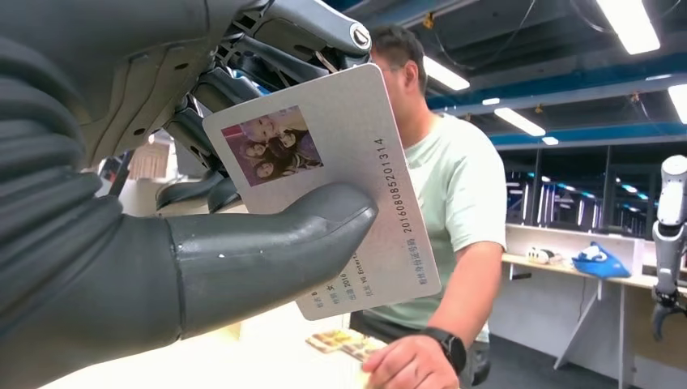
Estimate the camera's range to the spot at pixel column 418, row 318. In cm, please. 84.4 centimeters
